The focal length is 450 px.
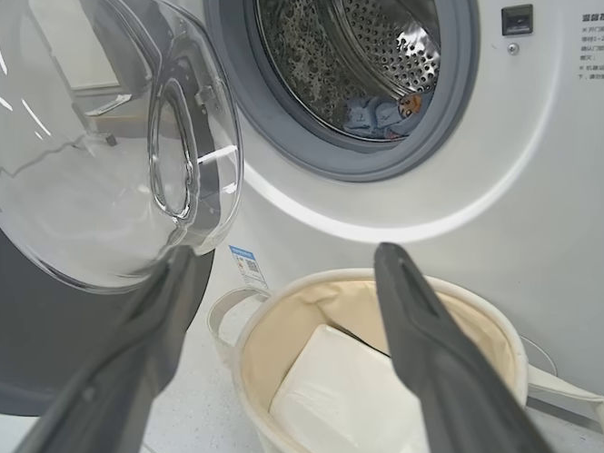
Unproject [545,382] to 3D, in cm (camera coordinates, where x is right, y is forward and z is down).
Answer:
(22.1, 42.2, 14.2)

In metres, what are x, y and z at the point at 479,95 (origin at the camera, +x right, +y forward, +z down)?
(0.161, 0.405, -0.120)

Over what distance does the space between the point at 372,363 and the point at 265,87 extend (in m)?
0.398

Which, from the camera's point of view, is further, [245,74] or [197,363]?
[197,363]

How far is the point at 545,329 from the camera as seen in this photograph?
49.4cm

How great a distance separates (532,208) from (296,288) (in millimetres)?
296

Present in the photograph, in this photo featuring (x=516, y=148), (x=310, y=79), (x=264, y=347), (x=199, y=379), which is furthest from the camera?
(x=199, y=379)

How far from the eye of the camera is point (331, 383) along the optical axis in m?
0.581

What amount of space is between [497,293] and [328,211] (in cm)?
23.8

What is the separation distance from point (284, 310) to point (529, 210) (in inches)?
12.38

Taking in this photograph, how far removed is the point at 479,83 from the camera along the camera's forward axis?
15.66 inches

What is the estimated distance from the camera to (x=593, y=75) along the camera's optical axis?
0.324 m

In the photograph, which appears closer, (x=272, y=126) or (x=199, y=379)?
(x=272, y=126)

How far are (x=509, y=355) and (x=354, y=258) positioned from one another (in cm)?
24.0

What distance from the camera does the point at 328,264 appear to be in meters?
0.676

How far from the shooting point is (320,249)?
2.178 ft

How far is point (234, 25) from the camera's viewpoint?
557mm

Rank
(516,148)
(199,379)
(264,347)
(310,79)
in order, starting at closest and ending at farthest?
(516,148), (264,347), (310,79), (199,379)

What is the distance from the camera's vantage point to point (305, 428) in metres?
0.546

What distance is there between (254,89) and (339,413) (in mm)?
427

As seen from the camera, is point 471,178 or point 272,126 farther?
point 272,126

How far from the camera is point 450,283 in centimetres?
52.7

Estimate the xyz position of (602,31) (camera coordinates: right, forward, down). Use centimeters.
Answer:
(20.9, 30.4, -13.6)
